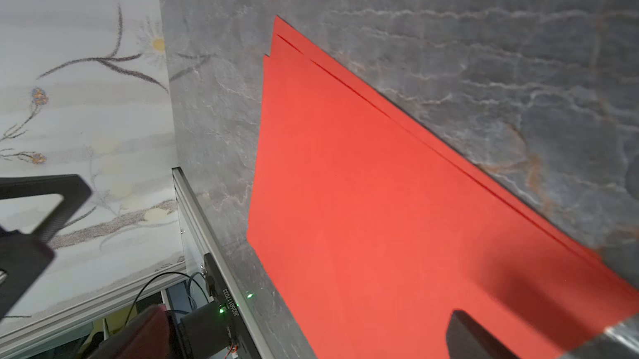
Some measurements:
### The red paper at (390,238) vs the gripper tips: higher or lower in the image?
The red paper at (390,238) is higher in the image.

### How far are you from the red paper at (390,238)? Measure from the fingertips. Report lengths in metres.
Looks like 0.060 m.

